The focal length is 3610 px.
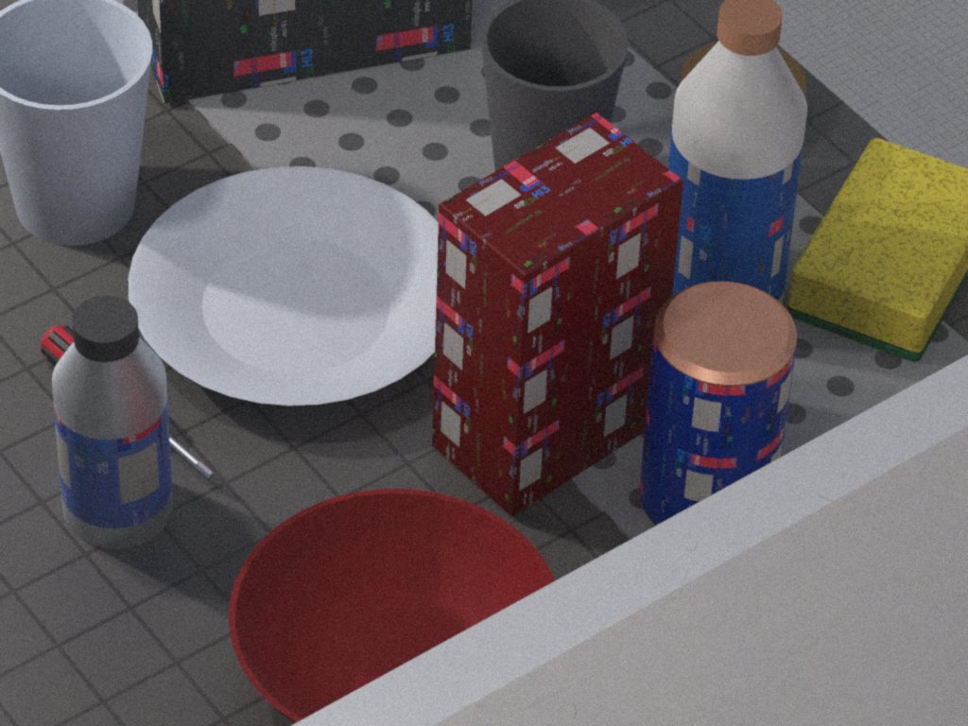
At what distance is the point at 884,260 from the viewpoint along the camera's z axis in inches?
71.46

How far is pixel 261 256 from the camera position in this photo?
72.72 inches

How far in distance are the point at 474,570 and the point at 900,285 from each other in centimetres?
27.6

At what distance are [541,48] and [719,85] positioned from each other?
173 millimetres

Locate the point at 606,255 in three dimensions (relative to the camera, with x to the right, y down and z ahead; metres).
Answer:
(0.056, -0.049, 1.653)

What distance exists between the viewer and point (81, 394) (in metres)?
1.651

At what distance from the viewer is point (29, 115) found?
70.00 inches

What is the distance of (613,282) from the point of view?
1.672m

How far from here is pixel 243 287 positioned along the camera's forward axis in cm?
183.1

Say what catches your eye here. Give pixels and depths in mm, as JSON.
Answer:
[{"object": "bottle", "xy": [112, 428], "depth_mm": 1657}]

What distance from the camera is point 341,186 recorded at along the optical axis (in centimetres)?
186.4

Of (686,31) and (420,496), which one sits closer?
(420,496)

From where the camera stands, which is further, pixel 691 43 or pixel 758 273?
pixel 691 43

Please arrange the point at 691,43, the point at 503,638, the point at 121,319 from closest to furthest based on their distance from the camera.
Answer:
the point at 503,638 → the point at 121,319 → the point at 691,43

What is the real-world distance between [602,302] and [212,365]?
0.722ft

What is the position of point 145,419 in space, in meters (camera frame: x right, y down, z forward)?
(-0.156, 0.026, 1.662)

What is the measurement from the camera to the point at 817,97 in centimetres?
195.2

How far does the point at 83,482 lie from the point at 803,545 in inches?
30.75
